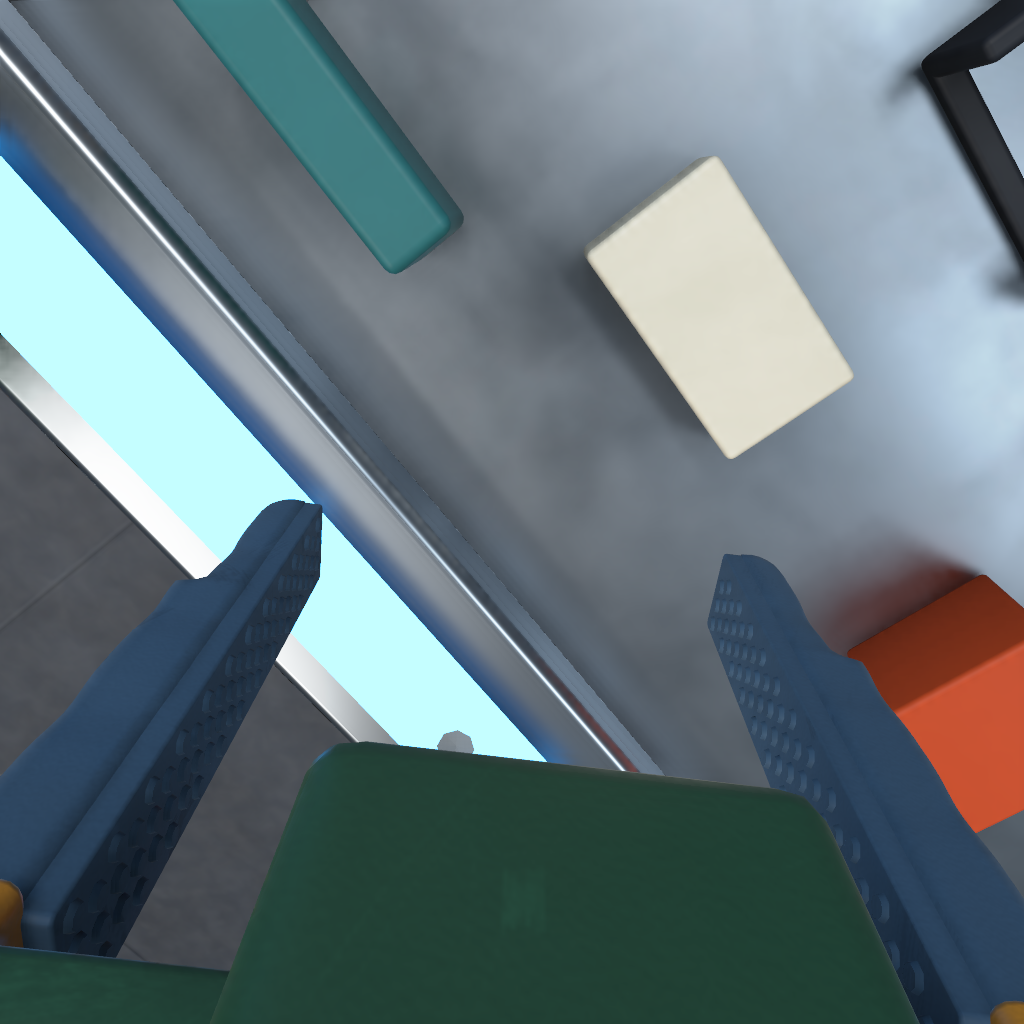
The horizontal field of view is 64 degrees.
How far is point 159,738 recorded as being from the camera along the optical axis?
0.095m

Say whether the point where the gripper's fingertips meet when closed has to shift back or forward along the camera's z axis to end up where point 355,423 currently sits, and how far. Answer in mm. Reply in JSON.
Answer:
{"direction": "forward", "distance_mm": 70}

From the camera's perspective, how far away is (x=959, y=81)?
20.7cm

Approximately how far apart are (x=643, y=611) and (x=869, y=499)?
79mm

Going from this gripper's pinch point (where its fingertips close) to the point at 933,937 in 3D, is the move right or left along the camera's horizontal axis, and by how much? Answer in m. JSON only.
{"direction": "right", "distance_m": 0.040}

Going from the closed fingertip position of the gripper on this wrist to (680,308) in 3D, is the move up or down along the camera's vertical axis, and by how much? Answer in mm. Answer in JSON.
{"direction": "up", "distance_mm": 64}

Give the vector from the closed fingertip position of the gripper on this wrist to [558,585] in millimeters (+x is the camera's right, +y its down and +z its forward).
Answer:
(14, 13, 102)

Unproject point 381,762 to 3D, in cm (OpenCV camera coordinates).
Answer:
(-0.8, 1.4, 4.7)

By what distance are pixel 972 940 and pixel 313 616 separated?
0.188m

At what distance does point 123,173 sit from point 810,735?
0.204 metres

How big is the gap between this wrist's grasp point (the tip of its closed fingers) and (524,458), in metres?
0.090

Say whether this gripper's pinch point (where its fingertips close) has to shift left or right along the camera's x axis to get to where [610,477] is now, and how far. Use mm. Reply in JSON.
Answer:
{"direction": "right", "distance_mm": 29}

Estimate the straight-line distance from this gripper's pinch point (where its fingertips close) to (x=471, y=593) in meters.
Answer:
0.079

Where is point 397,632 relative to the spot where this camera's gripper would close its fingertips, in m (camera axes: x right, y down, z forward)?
(-0.035, 0.024, 0.070)

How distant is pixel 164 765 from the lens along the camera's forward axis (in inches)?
3.71

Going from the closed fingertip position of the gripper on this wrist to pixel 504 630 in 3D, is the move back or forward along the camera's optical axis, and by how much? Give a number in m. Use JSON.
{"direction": "forward", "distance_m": 0.081}

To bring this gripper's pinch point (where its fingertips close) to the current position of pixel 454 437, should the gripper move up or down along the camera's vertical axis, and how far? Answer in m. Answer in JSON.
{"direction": "up", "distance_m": 0.034}

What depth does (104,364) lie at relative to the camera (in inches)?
8.33

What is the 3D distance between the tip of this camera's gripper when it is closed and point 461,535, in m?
0.093

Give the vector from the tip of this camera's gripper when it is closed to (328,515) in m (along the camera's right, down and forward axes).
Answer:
(-0.054, -0.010, 0.068)
